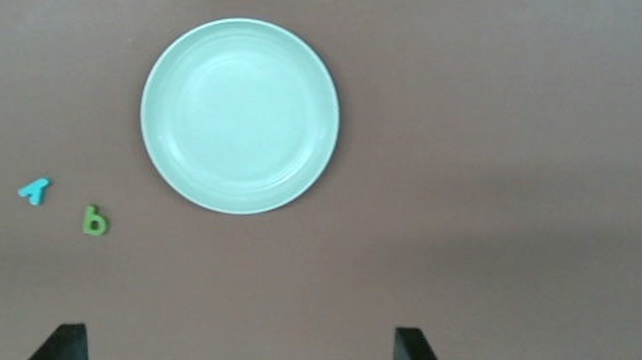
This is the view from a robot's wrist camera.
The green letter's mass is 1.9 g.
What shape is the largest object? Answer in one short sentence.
It is round.

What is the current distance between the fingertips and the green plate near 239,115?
Around 15.5 inches

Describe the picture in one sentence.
A pale green plate and two small letter-shaped pieces, one blue and one green, lie on a brownish-grey surface, with dark gripper tips at the bottom edge.

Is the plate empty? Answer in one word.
Yes

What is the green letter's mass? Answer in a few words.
1.9 g

